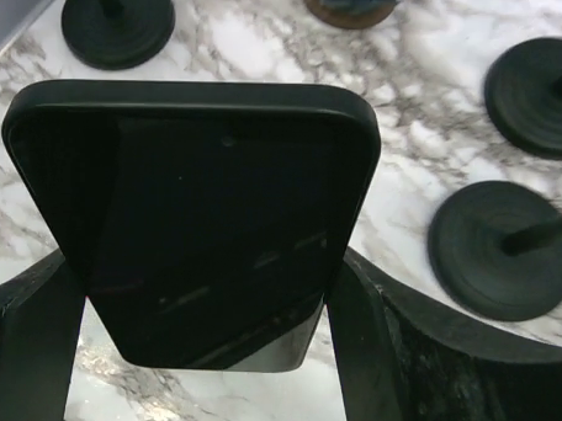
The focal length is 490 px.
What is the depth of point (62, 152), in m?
0.098
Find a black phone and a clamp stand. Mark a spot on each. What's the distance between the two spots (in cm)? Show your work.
Black phone: pixel (200, 204), depth ~ 11.0 cm
Clamp stand: pixel (550, 89), depth ~ 40.3 cm
Difference in the image plane ~ 29.2 cm
Depth difference = 40.3 - 11.0 = 29.3 cm
Distance = sqrt(difference in the image plane**2 + depth difference**2) = sqrt(29.2**2 + 29.3**2) = 41.4 cm
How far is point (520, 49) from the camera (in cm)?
41.9
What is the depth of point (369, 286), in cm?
10.4
